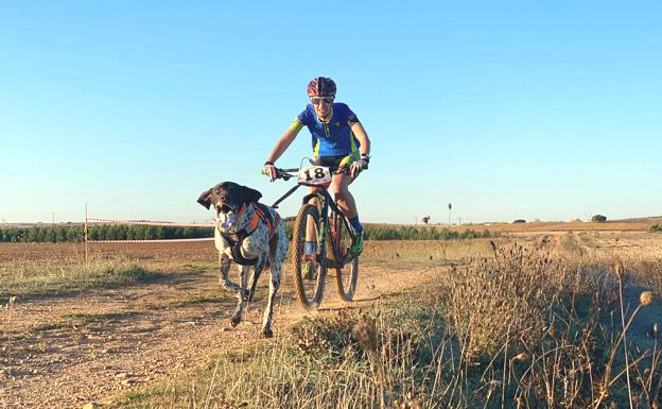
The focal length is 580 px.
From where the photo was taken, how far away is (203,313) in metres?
7.02

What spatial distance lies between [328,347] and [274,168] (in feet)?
8.23

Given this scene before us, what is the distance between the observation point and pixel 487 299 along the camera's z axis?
532 centimetres

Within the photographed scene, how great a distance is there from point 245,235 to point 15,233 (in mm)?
28514

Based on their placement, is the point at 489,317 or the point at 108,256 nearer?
the point at 489,317

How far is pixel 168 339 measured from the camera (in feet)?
18.2

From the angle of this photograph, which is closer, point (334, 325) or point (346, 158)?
point (334, 325)

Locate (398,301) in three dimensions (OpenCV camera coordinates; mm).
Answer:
(821, 1177, 7113)

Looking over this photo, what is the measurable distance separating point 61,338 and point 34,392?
1.68 metres

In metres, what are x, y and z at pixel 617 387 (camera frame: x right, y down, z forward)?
(2.77, 1.76, 5.63)

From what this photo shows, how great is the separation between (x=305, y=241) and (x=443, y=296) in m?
2.01

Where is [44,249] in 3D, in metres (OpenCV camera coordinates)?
(-10.73, 1.67, 21.83)

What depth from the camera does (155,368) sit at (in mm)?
4469

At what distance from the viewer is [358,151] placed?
7.07 meters

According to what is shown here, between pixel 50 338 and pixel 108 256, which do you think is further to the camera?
pixel 108 256

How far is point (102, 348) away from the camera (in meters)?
5.08

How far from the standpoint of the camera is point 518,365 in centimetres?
558

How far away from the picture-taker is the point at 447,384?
4496mm

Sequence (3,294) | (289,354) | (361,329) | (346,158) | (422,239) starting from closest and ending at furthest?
(361,329), (289,354), (346,158), (3,294), (422,239)

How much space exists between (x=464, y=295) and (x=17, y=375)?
390 centimetres

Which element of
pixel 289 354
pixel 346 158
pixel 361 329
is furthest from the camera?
pixel 346 158

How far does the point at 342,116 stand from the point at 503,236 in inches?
909

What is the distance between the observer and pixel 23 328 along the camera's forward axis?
5.67 meters
